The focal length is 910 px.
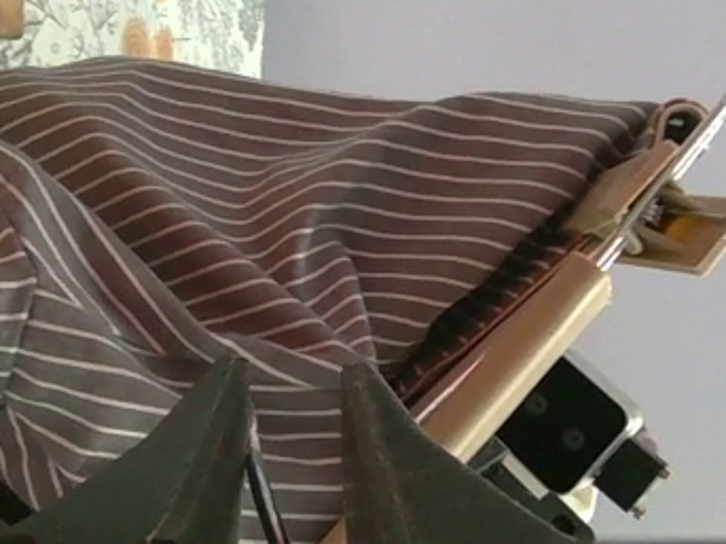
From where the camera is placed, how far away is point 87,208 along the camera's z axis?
20.2cm

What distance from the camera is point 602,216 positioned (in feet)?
0.73

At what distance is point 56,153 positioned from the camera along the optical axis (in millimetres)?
208

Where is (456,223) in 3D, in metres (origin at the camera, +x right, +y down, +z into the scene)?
(0.023, -0.012, 0.227)

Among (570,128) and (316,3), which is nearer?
(570,128)

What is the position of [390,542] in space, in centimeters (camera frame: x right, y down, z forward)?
(0.2, 2.3, 7.9)

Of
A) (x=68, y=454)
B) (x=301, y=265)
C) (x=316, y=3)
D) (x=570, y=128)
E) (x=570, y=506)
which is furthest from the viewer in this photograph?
(x=316, y=3)

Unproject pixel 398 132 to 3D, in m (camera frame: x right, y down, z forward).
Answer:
(0.009, -0.036, 0.233)

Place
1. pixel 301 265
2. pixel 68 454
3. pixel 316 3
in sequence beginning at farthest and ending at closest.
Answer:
pixel 316 3 → pixel 301 265 → pixel 68 454

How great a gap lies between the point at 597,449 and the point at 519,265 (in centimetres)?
13.6

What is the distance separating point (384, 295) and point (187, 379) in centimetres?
5.4

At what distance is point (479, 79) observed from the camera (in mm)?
773

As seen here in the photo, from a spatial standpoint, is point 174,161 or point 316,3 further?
point 316,3

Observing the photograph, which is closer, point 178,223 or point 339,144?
point 178,223

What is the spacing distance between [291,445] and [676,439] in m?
0.66

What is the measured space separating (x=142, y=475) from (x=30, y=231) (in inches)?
4.15

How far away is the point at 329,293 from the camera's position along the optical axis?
0.702ft

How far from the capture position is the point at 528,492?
1.117 ft

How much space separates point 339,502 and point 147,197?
0.268 ft

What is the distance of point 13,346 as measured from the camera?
18.2cm

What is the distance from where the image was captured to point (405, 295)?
222mm

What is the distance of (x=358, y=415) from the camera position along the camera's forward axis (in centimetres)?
11.7
